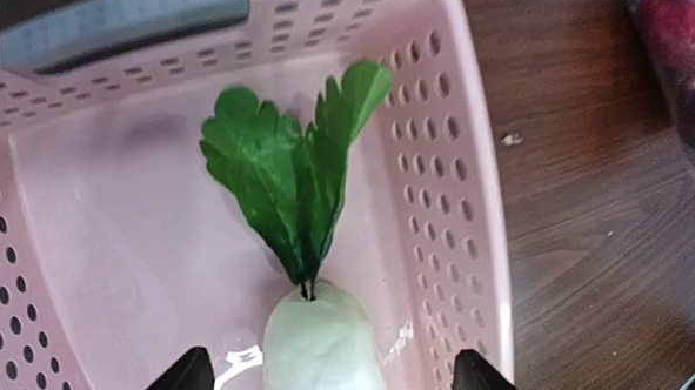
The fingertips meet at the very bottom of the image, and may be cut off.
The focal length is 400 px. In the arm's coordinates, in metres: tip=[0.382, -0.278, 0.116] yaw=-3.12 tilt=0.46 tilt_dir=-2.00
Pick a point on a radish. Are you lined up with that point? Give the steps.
Radish: pixel (283, 172)
Where the gripper would land: (297, 290)
Error right in the image ≈ -0.006 m
Error up in the image ≈ 0.050 m
Image right, in the arm's axes = (cos(yaw), sin(yaw)) = (cos(-3.12), sin(-3.12)) = (-1.000, -0.022)
Image up, in the arm's axes = (-sin(yaw), cos(yaw)) = (0.022, -1.000)
Move = error right × image right + error up × image up = -0.006 × (-1.000, -0.022) + 0.050 × (0.022, -1.000) = (0.007, -0.050) m
Target = tip + move = (0.382, -0.278) + (0.007, -0.050) = (0.389, -0.328) m
Distance to move = √(0.007² + (-0.050)²) = 0.050 m
Lined up (within 0.02 m)? 0.050 ≥ 0.02, so no
